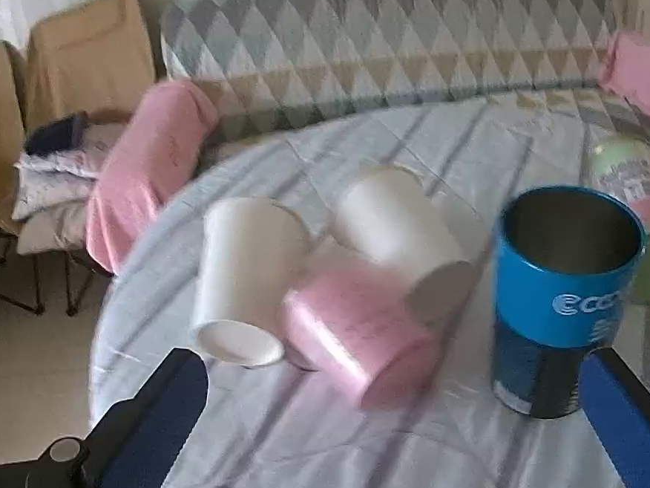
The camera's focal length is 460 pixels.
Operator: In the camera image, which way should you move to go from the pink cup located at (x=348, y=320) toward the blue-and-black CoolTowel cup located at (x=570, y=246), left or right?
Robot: right
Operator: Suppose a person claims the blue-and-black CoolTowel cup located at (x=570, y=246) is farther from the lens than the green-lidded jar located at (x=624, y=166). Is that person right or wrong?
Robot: wrong
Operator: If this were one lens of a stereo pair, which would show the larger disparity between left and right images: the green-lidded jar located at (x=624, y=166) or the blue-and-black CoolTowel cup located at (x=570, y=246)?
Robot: the blue-and-black CoolTowel cup
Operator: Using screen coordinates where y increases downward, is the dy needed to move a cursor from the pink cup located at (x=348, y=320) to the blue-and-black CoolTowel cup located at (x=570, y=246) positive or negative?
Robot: negative
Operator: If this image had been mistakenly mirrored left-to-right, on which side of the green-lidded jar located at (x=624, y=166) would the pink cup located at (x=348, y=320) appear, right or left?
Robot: right
